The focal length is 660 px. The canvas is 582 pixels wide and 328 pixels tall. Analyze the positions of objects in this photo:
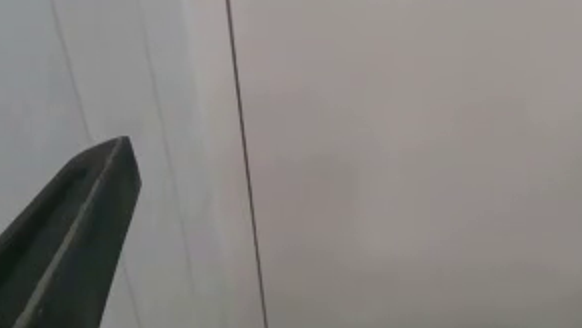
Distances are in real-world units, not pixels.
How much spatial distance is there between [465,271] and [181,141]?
0.316 m

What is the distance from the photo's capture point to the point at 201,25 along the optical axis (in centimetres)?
51.7

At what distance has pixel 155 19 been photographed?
429 millimetres

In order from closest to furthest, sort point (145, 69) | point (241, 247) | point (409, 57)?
point (145, 69) → point (409, 57) → point (241, 247)

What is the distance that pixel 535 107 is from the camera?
0.535 m

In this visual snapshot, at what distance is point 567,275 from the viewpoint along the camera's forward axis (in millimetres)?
632

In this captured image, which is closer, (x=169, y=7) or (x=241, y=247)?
(x=169, y=7)

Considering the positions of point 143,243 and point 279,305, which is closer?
point 143,243

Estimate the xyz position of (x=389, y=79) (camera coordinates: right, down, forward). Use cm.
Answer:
(8.0, -7.0, 53.0)

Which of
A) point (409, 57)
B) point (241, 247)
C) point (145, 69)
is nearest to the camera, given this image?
point (145, 69)

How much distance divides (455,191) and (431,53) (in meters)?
0.138

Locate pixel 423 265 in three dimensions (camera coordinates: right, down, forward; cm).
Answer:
(13.1, 10.0, 63.4)

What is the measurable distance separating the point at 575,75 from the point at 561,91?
0.017 m

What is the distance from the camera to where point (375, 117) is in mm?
551

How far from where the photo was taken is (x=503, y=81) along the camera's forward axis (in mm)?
524

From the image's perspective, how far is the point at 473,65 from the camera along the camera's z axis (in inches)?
20.42

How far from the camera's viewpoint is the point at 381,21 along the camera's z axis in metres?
0.505

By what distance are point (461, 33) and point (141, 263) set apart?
0.971 feet

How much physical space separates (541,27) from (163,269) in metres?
0.340

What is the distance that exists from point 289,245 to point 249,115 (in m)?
0.144

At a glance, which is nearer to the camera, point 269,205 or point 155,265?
point 155,265

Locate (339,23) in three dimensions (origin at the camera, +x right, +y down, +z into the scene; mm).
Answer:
(38, -110, 508)

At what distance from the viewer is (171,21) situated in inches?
18.30
